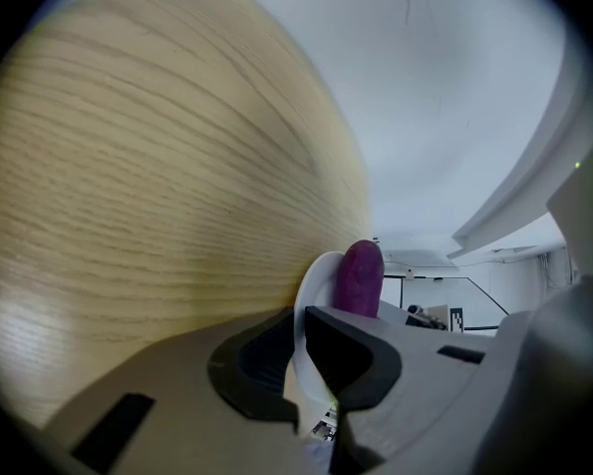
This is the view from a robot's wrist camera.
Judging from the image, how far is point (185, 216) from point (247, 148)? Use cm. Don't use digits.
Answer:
Six centimetres.
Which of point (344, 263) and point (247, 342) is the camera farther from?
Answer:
Point (344, 263).
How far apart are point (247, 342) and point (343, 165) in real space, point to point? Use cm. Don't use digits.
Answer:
Twenty-seven centimetres.
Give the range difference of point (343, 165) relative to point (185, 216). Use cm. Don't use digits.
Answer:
Eighteen centimetres.
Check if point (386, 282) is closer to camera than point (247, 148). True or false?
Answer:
False.
